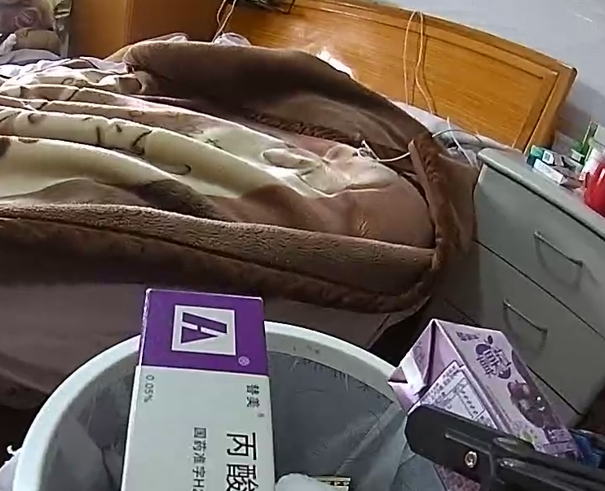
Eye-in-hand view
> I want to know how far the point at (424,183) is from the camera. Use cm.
83.3
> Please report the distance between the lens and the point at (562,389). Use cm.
79.2
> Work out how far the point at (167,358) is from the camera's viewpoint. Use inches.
4.8
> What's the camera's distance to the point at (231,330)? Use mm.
136
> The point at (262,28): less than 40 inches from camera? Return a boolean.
false
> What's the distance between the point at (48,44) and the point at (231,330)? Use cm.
249.5
